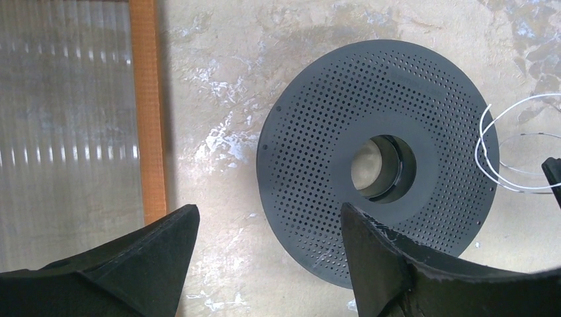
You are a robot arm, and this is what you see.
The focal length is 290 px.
Robot self-check: advance 7 centimeters in gripper direction; still short of the wooden rack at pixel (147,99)? Answer: yes
The wooden rack: left or right of the hand? Answer: From what I can see, left.
